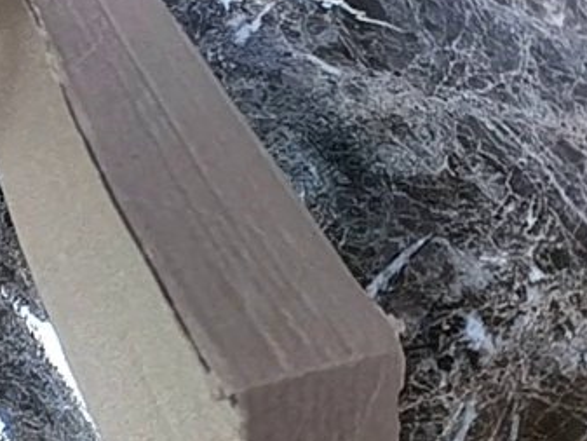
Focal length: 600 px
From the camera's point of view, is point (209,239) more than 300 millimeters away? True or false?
False
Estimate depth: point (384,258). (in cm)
The depth is 21.1 centimeters.
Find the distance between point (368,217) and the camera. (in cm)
The camera is 21.8 centimeters from point (368,217).
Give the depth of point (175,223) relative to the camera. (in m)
I'd say 0.098 meters.
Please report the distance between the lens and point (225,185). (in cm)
Somewhere near 11.5 centimeters.
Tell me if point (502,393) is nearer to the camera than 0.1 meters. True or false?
False
